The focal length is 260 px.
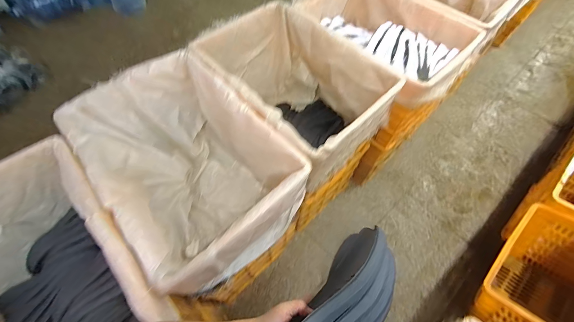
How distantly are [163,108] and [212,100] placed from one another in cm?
18.5

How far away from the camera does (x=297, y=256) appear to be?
139.0 cm

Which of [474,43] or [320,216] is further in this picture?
[320,216]

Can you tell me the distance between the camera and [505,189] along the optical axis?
5.176ft

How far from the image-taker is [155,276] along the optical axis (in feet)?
1.870

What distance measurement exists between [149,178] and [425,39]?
1247mm

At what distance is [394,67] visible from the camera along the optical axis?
3.559 feet

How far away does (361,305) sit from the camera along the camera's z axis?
364mm

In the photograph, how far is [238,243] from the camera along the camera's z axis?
65.2cm

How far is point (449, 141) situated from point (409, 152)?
0.298 metres

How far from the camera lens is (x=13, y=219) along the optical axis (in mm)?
786

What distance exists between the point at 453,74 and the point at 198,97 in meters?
0.983

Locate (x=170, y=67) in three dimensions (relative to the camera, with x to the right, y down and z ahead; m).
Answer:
(-0.416, -0.335, 0.944)

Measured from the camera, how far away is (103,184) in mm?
646

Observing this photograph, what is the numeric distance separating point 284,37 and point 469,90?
63.61 inches

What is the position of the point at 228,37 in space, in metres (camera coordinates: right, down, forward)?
(-0.235, -0.498, 1.061)

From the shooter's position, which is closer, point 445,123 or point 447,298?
point 447,298

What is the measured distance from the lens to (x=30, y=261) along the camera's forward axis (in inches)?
32.87

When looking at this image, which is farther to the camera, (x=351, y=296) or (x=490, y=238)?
(x=490, y=238)

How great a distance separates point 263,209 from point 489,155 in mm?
1795

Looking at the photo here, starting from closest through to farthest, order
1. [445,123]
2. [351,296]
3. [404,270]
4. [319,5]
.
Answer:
[351,296] → [319,5] → [404,270] → [445,123]

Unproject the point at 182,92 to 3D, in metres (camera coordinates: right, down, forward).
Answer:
(-0.401, -0.264, 1.012)

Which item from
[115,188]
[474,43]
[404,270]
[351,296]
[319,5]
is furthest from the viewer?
[404,270]
